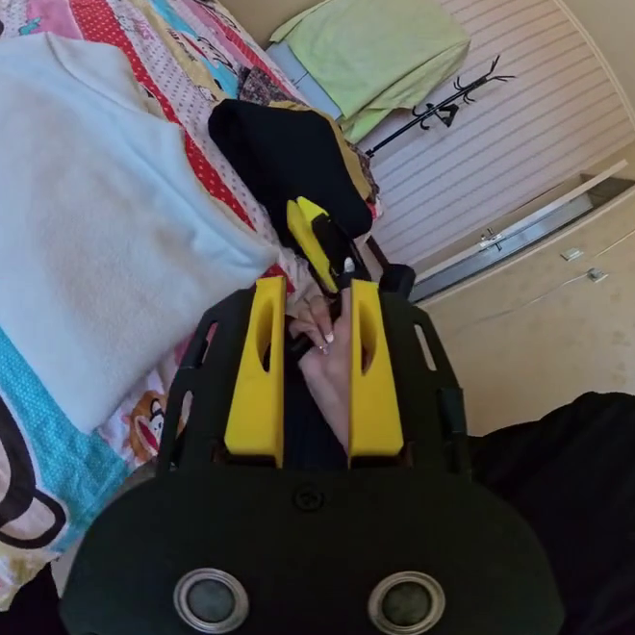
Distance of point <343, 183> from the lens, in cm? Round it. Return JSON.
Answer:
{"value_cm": 49}
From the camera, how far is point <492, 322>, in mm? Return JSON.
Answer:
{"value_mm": 1194}
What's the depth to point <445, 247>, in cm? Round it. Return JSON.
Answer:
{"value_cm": 252}
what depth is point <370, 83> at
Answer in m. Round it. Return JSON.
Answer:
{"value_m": 1.54}
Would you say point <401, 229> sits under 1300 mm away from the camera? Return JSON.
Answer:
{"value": false}
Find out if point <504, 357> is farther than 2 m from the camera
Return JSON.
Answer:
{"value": false}
